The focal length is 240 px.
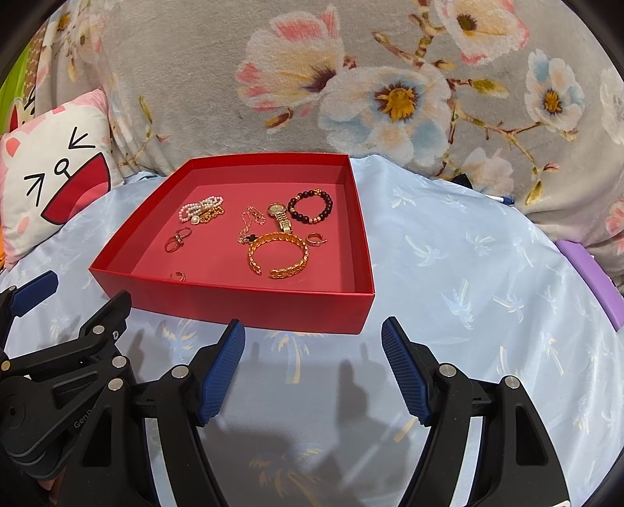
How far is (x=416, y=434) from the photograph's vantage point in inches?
4.40

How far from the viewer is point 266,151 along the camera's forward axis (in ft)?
1.346

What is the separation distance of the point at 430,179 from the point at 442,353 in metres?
0.344

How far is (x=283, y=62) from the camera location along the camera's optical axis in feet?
0.908

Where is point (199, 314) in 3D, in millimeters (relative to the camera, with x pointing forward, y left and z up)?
(167, 87, -40)

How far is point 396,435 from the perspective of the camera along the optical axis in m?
0.113

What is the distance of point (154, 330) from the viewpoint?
163 mm

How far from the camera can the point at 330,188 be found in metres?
0.332

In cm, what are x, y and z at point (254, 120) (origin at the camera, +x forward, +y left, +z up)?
(36.2, 10.4, 24.8)

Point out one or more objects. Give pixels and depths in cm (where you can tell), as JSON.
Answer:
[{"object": "pearl strand", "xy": [201, 209]}, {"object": "gold cuff bracelet", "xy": [278, 254]}, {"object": "gold watch", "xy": [282, 218], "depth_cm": 26.3}, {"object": "shallow red box", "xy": [250, 300], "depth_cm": 14.8}, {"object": "pen", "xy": [503, 200]}, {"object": "grey floral blanket", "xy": [351, 78], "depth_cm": 28.6}]

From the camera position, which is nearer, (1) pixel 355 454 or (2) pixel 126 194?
(1) pixel 355 454

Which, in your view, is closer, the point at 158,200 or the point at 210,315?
the point at 210,315

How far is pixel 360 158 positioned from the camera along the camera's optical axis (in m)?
0.394

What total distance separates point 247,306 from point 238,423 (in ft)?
0.255

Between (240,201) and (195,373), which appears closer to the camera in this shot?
(195,373)

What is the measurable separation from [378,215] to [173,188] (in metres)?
0.276

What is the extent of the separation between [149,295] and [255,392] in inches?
4.34

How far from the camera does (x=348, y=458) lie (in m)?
0.103
